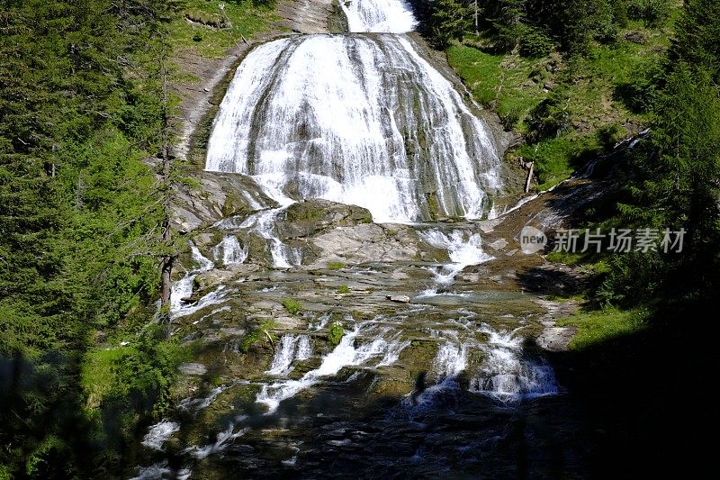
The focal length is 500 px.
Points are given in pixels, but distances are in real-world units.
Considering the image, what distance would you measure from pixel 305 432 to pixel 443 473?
364cm

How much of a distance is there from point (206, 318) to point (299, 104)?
23989 millimetres

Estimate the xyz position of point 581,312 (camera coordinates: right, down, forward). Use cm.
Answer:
(813, 264, 1850)

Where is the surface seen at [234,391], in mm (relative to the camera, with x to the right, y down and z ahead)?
(-3601, 4337, 14477)

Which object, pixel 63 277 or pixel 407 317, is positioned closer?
pixel 63 277

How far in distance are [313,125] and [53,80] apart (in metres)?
17.2

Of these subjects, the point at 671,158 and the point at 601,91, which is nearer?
the point at 671,158

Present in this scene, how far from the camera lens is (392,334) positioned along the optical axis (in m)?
16.7

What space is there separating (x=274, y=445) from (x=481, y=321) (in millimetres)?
8737

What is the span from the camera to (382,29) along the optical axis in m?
59.4

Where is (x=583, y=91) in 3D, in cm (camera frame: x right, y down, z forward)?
(1766, -1172, 3984)

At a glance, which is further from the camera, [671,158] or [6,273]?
[671,158]

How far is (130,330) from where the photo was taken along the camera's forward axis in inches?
583

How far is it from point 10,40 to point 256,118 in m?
17.9

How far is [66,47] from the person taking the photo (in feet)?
100

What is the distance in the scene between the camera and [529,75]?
43.7 m

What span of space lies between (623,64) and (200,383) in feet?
136

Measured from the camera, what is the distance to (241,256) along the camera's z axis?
25531 millimetres

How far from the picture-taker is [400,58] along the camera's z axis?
44.9 m

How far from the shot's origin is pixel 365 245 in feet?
90.1

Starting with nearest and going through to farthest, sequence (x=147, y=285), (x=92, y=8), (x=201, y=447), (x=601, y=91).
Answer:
1. (x=201, y=447)
2. (x=147, y=285)
3. (x=92, y=8)
4. (x=601, y=91)

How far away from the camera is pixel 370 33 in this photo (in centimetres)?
5034

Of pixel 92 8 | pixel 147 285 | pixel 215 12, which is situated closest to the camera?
pixel 147 285
